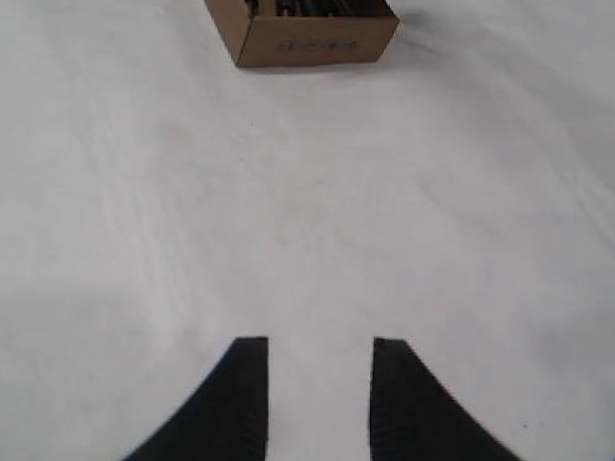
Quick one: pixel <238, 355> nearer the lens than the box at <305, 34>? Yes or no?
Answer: yes
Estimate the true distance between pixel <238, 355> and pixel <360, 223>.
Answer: 38.0 centimetres
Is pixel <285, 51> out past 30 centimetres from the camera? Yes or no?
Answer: yes
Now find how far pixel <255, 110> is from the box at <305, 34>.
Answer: 7.5 centimetres
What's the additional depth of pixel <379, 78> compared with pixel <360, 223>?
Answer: 9.7 centimetres
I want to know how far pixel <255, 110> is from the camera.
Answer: 49.7 centimetres
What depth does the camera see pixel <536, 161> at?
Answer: 58.7 centimetres
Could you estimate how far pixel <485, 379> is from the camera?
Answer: 43.7 centimetres
